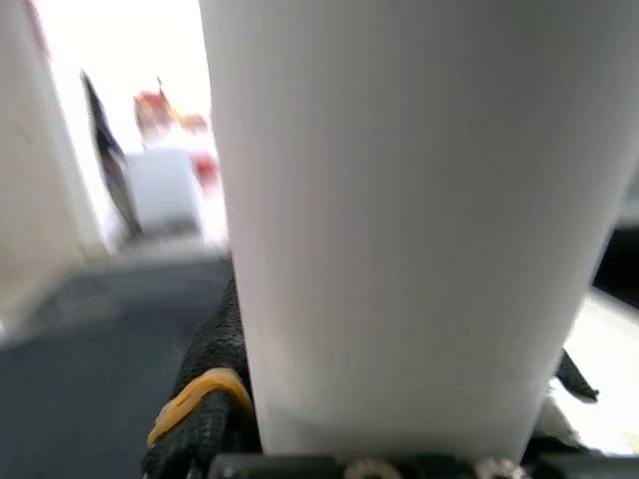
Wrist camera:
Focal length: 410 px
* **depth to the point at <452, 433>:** 0.063m.
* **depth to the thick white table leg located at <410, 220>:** 0.047m.
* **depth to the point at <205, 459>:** 0.062m.
